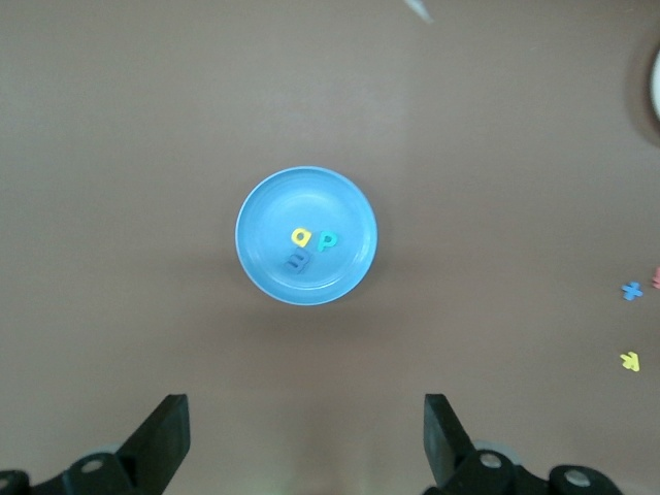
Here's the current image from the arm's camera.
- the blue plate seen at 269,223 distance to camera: 57.5cm
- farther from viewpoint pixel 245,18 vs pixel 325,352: pixel 325,352
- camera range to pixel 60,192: 56.0cm
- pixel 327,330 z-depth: 61.8cm
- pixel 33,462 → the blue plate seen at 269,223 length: 55.1cm
